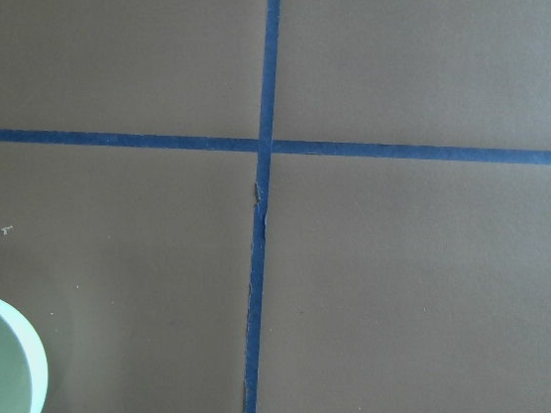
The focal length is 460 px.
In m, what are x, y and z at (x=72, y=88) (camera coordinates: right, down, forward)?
(-0.160, -0.093, 0.360)

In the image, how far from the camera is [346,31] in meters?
0.35

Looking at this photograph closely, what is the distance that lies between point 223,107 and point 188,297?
14.9 centimetres

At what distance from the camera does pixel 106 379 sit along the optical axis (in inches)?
13.65

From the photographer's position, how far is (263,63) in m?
0.35

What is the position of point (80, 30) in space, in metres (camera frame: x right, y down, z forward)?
(-0.154, -0.140, 0.363)

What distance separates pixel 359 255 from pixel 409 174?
0.233 feet

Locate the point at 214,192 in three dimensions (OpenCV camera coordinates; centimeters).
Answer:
(-4.7, -1.1, 35.1)

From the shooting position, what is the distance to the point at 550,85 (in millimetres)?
347

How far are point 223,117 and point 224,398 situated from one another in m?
0.21

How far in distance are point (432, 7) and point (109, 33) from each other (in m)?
0.25

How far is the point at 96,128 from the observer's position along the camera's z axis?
358 millimetres

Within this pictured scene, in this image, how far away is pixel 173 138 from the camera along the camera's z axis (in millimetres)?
355

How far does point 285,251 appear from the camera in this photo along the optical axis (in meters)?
0.35

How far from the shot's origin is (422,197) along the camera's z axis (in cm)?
34.5

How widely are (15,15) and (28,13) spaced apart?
0.01 meters

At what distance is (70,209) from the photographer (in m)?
0.35

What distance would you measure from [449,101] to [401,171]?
0.209ft
